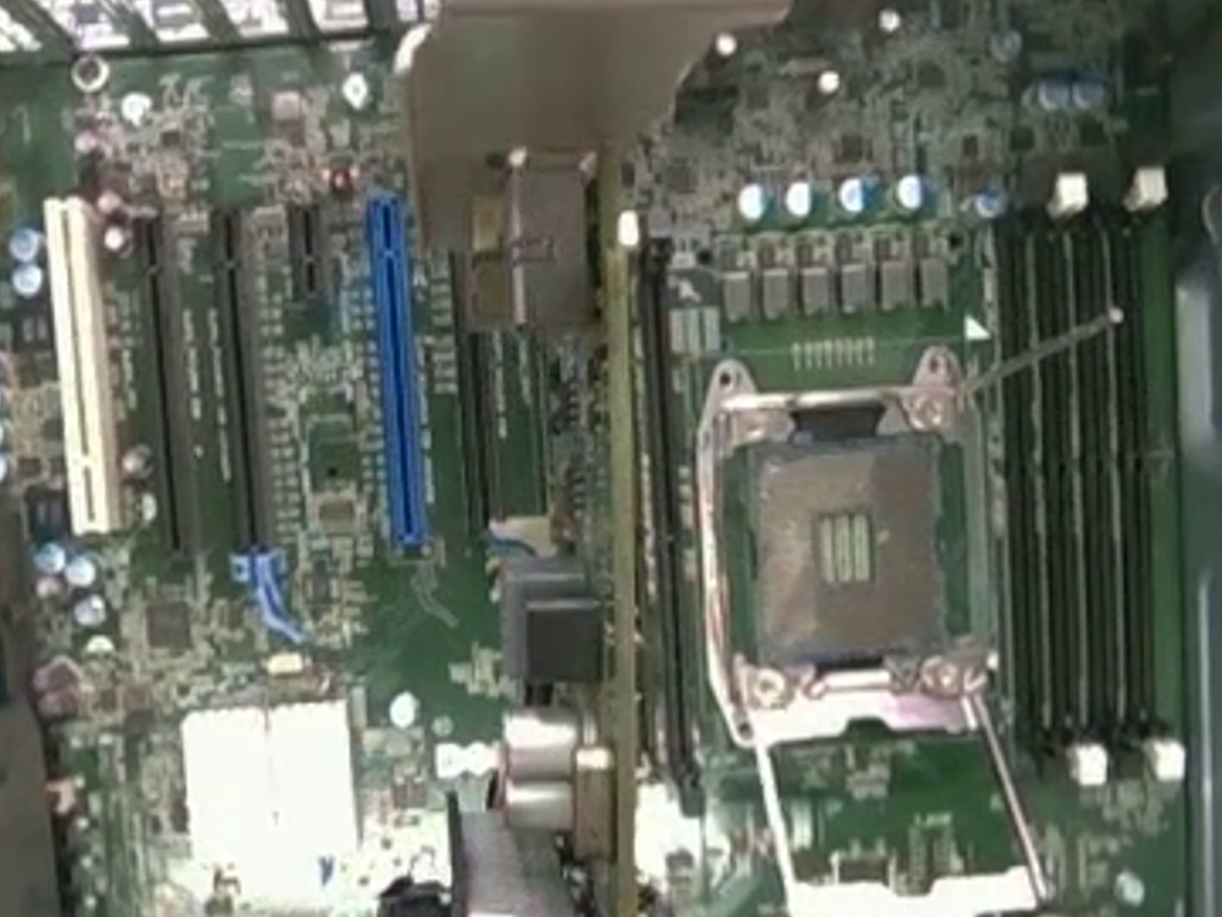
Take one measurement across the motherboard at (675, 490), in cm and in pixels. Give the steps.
Actual size ~ 30.7 cm
Edges: (22, 518), (1172, 469)
Size in pixels = sqrt((1172 - 22)**2 + (518 - 469)**2) = 1151 px
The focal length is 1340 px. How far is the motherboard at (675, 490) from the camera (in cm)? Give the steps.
Depth = focal length * actual size / size in pixels = 1340 * 30.7 / 1151 = 35.7 cm
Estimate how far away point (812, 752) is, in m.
0.361
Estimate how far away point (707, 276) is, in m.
0.353
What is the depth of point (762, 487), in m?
0.355
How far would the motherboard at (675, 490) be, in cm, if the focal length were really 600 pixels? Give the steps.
Depth = focal length * actual size / size in pixels = 600 * 30.7 / 1151 = 16.0 cm
